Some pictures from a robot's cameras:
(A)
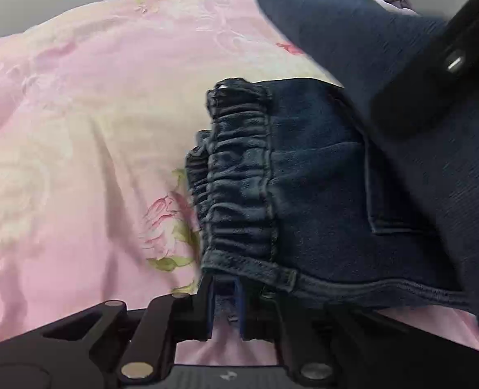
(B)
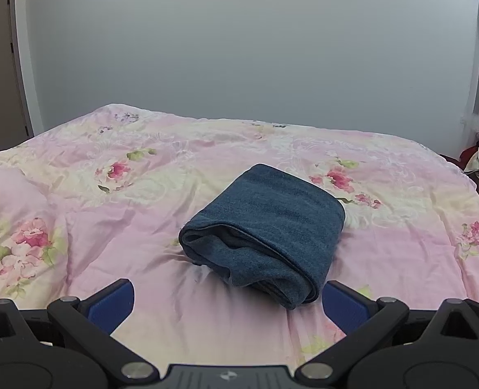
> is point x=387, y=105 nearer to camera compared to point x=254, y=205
No.
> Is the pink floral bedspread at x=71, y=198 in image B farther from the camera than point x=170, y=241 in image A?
Yes.
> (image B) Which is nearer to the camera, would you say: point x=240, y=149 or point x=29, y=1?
point x=240, y=149
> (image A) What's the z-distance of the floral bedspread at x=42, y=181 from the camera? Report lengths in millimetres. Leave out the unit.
237
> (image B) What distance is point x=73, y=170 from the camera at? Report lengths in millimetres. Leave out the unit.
782
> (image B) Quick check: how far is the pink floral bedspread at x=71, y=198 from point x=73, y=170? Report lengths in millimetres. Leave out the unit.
159
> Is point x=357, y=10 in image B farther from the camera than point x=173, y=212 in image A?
Yes.
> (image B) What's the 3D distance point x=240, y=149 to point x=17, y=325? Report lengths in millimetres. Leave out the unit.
806
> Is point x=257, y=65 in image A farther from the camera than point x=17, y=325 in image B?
Yes.
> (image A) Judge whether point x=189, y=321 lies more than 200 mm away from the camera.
No.
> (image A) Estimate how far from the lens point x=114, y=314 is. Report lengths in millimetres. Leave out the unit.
81
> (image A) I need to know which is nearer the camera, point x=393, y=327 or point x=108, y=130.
point x=393, y=327
